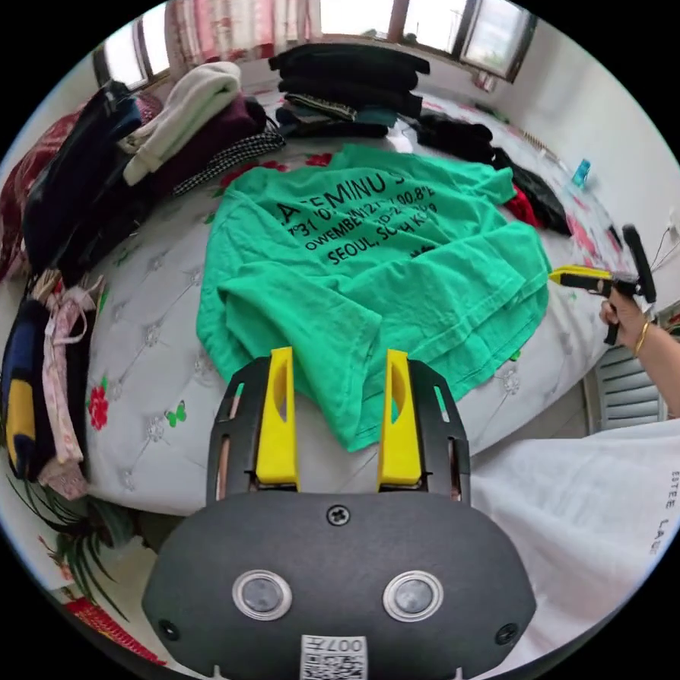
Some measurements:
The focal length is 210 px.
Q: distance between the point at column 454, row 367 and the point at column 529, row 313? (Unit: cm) The distance separating the point at column 454, row 367 and the point at column 529, row 313 is roughly 18.8cm.
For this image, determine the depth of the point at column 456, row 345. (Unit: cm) In this image, the depth of the point at column 456, row 345 is roughly 24.3cm.
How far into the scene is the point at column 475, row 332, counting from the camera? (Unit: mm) The point at column 475, row 332 appears at a camera distance of 255mm.
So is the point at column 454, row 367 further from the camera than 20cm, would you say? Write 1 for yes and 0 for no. 1
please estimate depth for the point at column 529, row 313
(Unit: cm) From the lens, the point at column 529, row 313 is about 26.9cm away.
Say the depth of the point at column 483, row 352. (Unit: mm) The camera sees the point at column 483, row 352 at a depth of 246mm.
